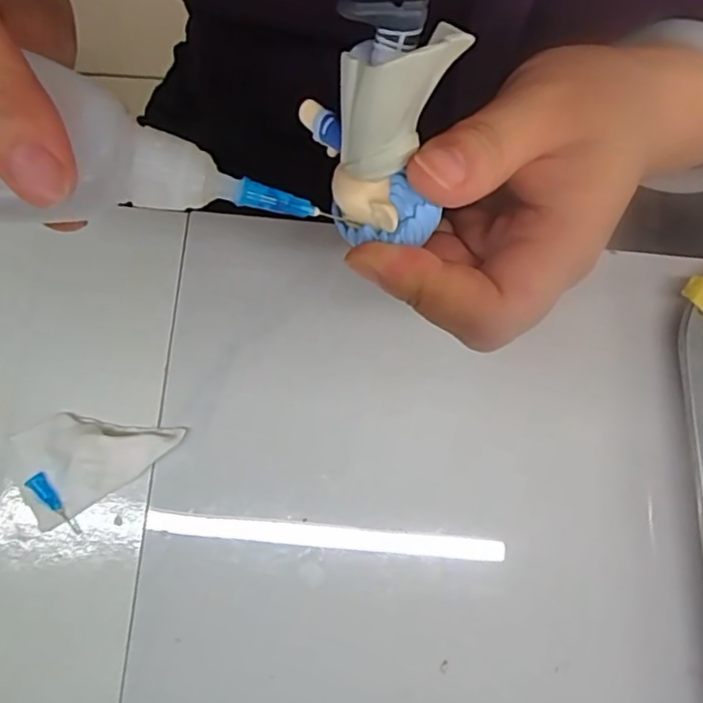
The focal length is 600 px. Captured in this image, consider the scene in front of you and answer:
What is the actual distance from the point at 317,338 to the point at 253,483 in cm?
6.8

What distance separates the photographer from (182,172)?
12.8 centimetres

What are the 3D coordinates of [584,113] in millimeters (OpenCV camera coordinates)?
(59, -60, 150)

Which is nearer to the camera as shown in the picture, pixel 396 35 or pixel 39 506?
pixel 396 35

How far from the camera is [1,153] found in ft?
0.36

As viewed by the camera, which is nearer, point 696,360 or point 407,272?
point 407,272

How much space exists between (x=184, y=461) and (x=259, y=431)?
3.4 centimetres

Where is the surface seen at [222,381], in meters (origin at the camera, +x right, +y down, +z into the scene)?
(-0.056, 0.013, 0.264)

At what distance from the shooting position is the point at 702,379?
0.802 feet

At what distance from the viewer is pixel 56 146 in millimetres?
112

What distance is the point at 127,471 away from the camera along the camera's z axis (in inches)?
9.90

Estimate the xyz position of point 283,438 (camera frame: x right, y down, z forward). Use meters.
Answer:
(-0.029, 0.038, 0.261)

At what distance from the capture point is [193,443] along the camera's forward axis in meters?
0.26

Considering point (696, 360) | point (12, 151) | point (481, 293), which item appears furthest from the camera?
point (696, 360)

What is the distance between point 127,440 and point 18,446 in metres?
0.05

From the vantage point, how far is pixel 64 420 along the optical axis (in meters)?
0.26

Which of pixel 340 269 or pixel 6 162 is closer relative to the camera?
pixel 6 162

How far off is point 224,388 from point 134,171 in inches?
5.83

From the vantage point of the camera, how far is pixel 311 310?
0.877 ft

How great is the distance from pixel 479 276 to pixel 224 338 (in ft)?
0.50

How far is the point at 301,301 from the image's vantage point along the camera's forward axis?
26.8cm

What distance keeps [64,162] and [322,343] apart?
6.37 inches

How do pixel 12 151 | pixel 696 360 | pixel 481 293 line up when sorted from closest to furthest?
1. pixel 12 151
2. pixel 481 293
3. pixel 696 360
